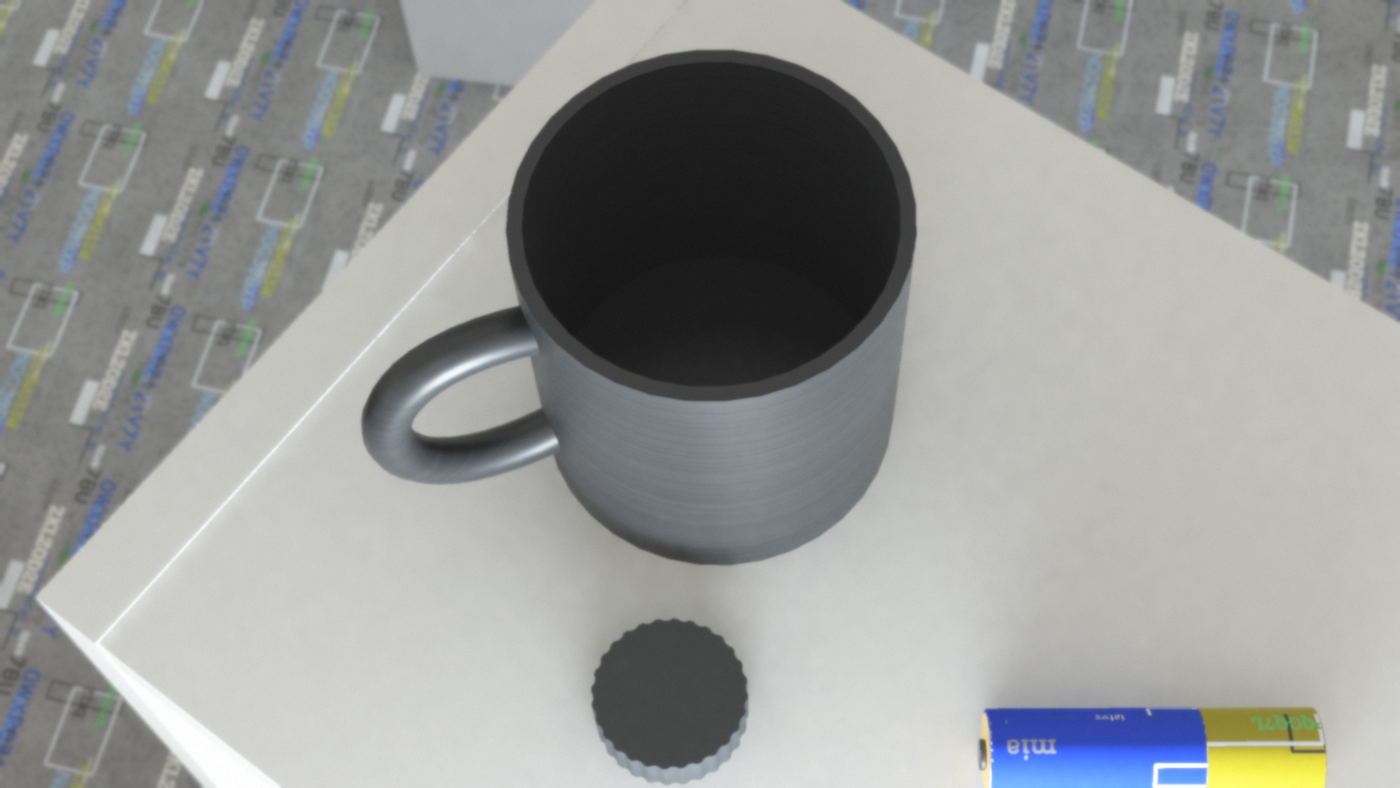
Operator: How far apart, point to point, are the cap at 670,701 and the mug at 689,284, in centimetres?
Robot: Roughly 10.1 cm
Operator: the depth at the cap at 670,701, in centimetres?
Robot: Roughly 41.2 cm
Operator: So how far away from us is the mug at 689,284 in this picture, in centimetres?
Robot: Roughly 46.3 cm
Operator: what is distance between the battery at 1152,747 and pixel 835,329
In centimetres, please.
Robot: Roughly 11.7 cm
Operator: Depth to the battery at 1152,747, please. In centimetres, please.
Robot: Roughly 39.8 cm
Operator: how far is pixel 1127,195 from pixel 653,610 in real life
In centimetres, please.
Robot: Roughly 14.8 cm
